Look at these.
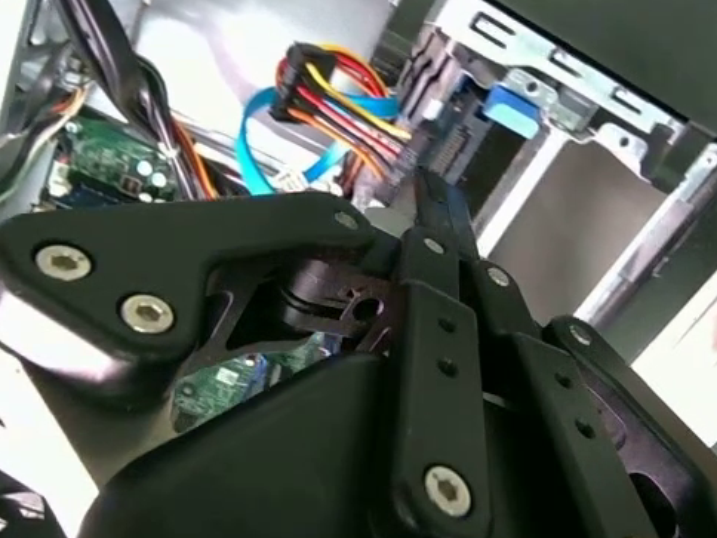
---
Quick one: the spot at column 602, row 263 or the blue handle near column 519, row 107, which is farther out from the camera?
the spot at column 602, row 263

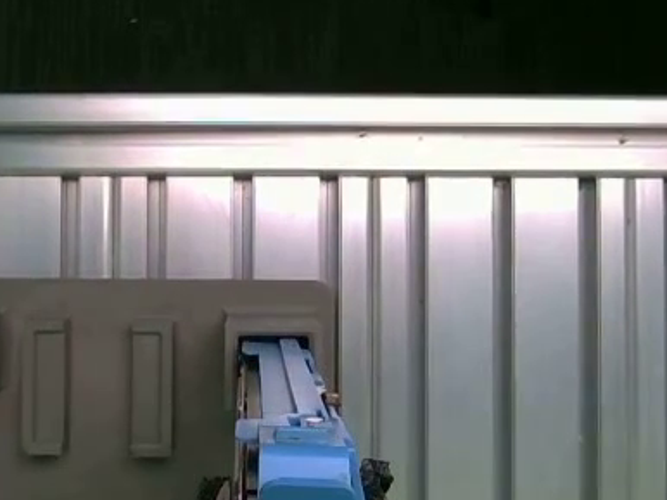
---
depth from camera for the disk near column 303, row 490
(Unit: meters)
0.126 m

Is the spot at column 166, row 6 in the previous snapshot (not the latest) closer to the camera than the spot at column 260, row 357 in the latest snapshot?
no

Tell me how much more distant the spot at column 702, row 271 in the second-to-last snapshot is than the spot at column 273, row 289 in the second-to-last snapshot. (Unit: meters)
0.071 m

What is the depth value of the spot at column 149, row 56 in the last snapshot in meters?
1.101 m

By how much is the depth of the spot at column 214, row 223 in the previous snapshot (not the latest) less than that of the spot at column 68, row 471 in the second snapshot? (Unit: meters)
0.201 m

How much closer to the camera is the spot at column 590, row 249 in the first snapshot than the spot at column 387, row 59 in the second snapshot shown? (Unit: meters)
0.902 m

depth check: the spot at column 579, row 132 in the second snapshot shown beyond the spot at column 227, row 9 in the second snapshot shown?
no

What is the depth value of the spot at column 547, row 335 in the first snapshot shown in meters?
0.118 m

